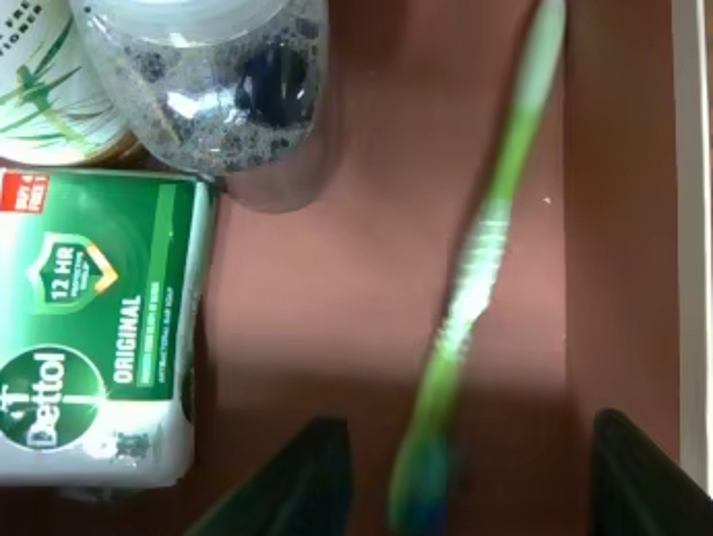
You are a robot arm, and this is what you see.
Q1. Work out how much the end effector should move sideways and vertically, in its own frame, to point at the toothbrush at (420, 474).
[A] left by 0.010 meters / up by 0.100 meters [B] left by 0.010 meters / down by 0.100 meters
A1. B

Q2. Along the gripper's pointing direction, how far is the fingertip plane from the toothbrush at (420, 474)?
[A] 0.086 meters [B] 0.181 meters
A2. A

